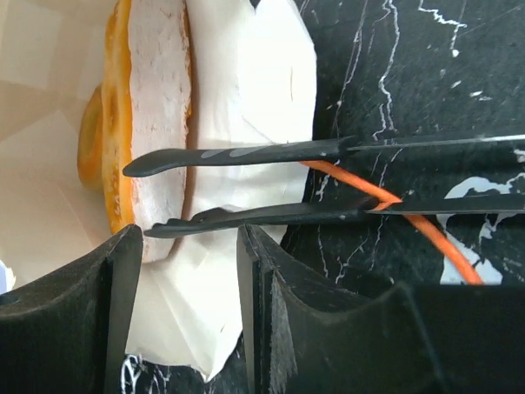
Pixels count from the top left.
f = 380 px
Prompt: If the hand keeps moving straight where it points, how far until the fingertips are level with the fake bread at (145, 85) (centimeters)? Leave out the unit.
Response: 11

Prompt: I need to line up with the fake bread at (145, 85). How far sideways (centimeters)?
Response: 3 to the left

